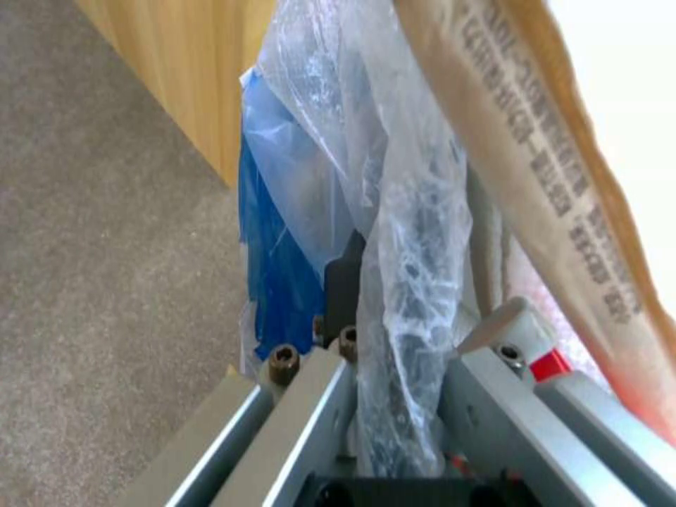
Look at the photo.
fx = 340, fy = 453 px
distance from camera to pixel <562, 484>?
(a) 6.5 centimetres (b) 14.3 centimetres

a

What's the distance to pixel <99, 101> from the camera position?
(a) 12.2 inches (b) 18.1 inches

b

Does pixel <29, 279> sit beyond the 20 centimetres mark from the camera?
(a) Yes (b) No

a

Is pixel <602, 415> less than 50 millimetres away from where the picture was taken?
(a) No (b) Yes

a

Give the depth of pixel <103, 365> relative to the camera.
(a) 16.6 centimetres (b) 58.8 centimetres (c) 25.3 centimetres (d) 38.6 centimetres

d

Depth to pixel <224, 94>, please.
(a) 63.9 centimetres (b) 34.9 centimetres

b

